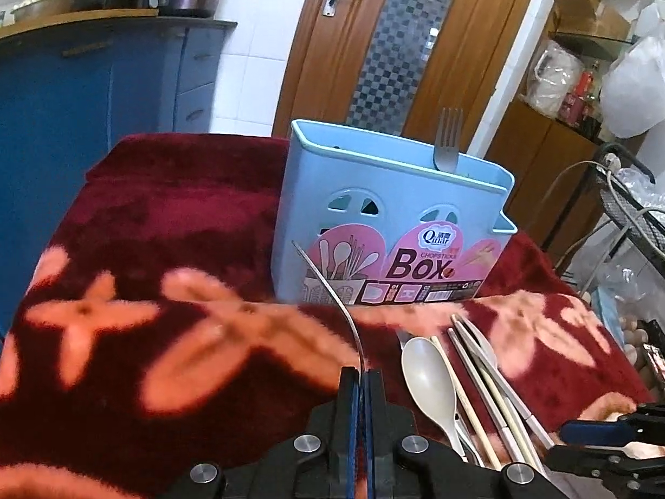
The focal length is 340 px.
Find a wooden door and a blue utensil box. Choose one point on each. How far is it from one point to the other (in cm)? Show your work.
Wooden door: pixel (399, 17), depth ≈ 100.6 cm
Blue utensil box: pixel (388, 223), depth ≈ 20.5 cm
Difference across the image ≈ 105.7 cm
Depth difference = 100.6 - 20.5 = 80.1 cm
Total distance = √(difference across the image² + depth difference²) = √(105.7² + 80.1²) = 132.6 cm
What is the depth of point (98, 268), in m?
0.196
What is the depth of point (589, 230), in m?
0.712
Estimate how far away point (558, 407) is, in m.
0.220
